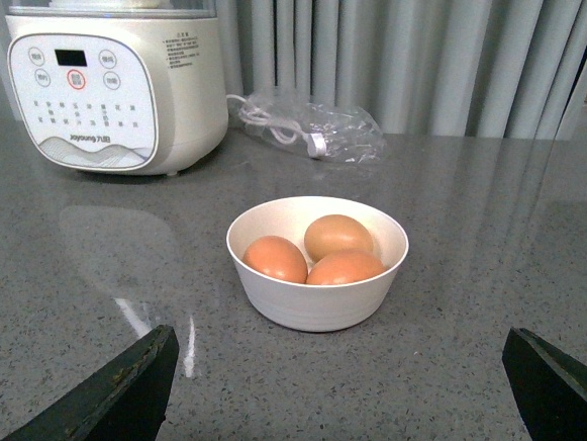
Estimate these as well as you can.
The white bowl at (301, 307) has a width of 107mm.
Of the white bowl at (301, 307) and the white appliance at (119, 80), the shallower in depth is the white bowl.
